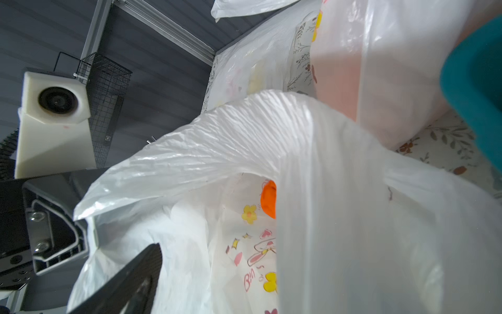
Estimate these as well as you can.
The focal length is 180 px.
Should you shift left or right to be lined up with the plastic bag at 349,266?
right
